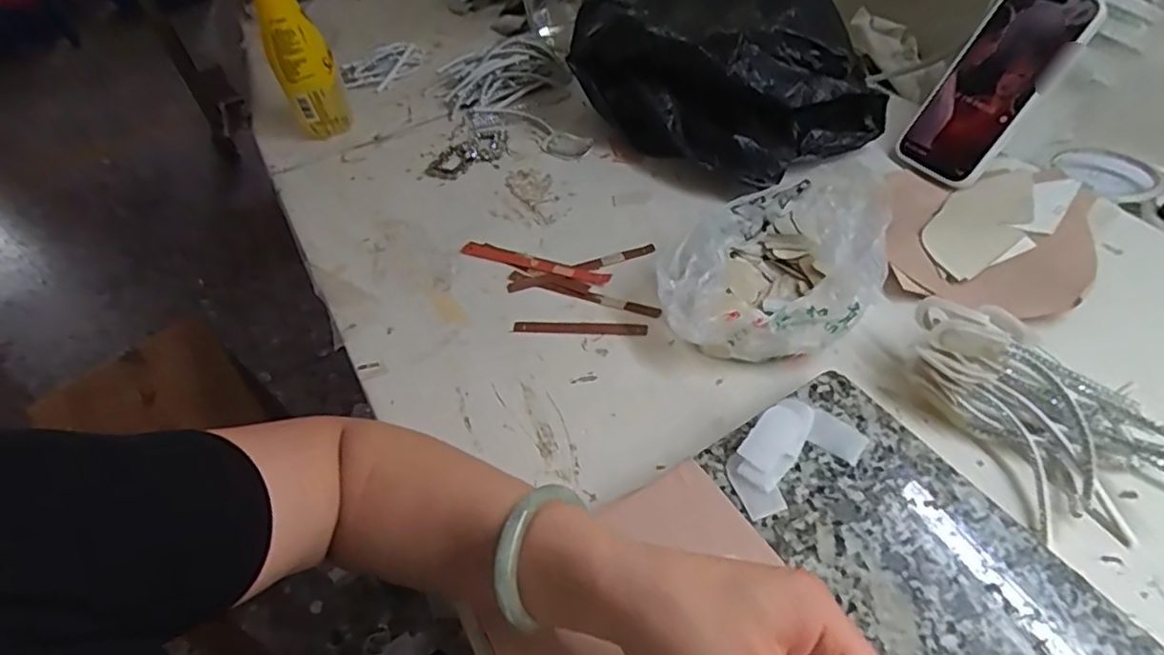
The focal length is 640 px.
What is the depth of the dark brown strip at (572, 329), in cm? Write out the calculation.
Edge pixels: (513, 326), (648, 330)
Actual size ~ 10.8 cm
Size in the image = sqrt((648 - 513)**2 + (330 - 326)**2) = 135 px
Distance from the camera = focal length * actual size / size in the image = 640 * 10.8 / 135 = 51.2 cm
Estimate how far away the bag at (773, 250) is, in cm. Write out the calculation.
Edge pixels: (657, 268), (887, 268)
Actual size ~ 17.8 cm
Size in the image = 887 - 657 = 230 px
Distance from the camera = focal length * actual size / size in the image = 640 * 17.8 / 230 = 49.5 cm
